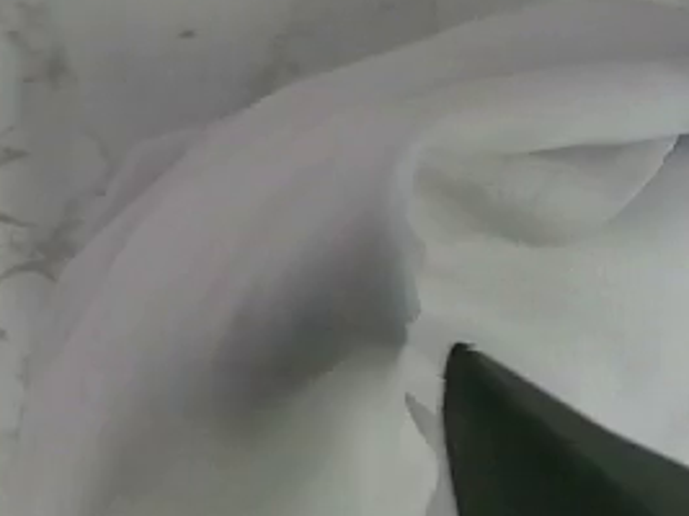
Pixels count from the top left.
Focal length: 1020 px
Tell me the distance between the camera and the crumpled white t-shirt at pixel <375, 323>. Tell me briefly. Answer: Somewhere near 0.163 m.
Need the farther of point <674, 295> and point <344, 303> from the camera. Tell me briefly. Answer: Farther: point <674, 295>
What's the range from the camera to point <313, 308>? Answer in a sentence. Answer: The depth is 0.161 m.
what depth is point <633, 297> at
Tell me briefly. Answer: Looks like 0.192 m.
Looking at this photo, what's the depth of point <623, 168>? Answer in a sentence. Answer: I'd say 0.181 m.
Tell me the distance between the camera and point <323, 385>. Tell me briefly. Answer: About 0.166 m.
Depth to point <380, 277>, please. Tell me briefly. Answer: Looks like 0.161 m.
